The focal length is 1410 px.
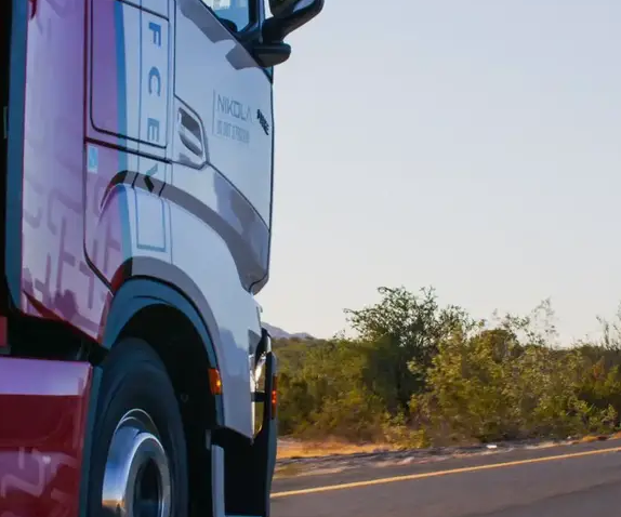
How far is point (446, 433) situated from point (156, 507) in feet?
94.2

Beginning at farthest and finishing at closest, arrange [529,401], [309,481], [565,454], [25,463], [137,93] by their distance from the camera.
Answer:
[529,401] > [565,454] > [309,481] > [137,93] > [25,463]

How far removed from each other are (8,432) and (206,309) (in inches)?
61.6

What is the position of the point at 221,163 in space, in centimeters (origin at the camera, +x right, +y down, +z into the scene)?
(-36, -38, 567)

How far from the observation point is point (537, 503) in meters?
11.7

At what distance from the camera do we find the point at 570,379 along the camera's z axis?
42.0 metres

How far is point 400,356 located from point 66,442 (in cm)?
4935

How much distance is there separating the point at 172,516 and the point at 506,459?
12.9 m

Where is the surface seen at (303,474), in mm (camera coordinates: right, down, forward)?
(-72, 2211, 14446)

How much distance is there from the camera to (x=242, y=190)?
19.6 ft

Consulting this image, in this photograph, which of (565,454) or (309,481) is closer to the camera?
(309,481)

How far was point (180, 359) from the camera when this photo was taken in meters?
5.43

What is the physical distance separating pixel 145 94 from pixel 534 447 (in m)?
17.3

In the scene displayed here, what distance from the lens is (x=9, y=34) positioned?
4084 millimetres

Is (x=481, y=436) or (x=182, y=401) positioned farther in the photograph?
(x=481, y=436)

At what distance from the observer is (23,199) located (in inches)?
158

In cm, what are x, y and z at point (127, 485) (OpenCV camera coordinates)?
(-61, 75, 468)

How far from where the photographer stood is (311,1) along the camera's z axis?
5.98 m

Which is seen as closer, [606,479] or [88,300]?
[88,300]

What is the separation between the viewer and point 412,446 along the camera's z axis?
2886 centimetres

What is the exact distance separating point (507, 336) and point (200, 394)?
41.2 m

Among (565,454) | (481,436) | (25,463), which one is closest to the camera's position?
(25,463)

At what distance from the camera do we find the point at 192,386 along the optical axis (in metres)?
5.50
